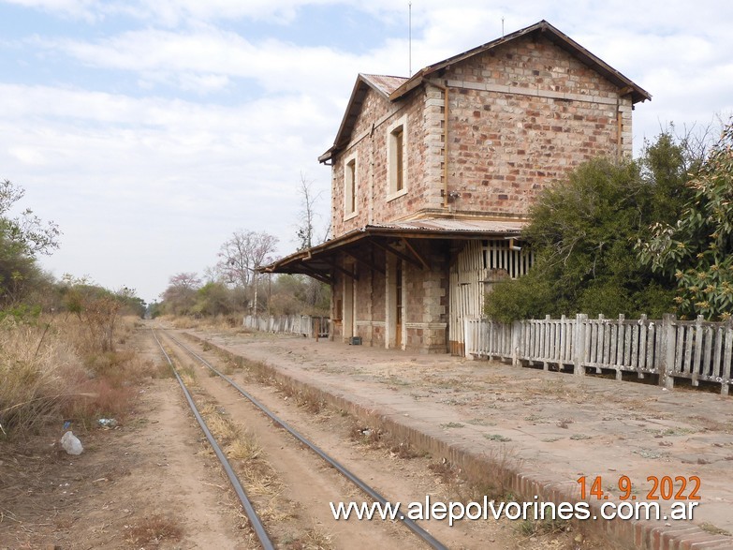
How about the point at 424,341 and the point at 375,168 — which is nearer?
the point at 424,341

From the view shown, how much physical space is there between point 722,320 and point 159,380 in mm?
11509

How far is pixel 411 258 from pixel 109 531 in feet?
42.7

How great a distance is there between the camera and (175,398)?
12203 millimetres

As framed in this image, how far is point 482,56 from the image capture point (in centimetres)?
1830

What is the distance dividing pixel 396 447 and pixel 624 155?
14402 mm

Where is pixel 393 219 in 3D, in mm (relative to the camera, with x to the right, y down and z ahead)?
(819, -1667, 20250)

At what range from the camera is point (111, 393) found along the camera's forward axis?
11.2m

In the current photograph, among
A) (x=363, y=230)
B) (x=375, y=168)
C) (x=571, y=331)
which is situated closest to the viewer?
(x=571, y=331)

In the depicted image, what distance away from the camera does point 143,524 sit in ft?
16.2

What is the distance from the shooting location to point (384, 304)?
21.0 metres

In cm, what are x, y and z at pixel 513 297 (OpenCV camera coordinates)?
(301, 46, 1376)

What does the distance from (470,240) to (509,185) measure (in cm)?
312

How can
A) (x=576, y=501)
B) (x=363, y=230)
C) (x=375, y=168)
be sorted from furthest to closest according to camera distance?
(x=375, y=168), (x=363, y=230), (x=576, y=501)

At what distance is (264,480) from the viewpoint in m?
6.08

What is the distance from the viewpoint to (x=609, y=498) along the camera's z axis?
172 inches

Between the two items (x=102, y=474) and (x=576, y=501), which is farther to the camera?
(x=102, y=474)

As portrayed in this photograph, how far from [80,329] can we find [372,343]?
924 cm

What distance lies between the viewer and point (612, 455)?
227 inches

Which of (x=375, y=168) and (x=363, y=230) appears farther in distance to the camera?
(x=375, y=168)

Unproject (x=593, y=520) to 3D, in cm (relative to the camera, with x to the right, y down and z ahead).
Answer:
(143, 154, 422)

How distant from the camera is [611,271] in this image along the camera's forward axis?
13.1 m

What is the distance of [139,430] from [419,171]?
37.3 feet
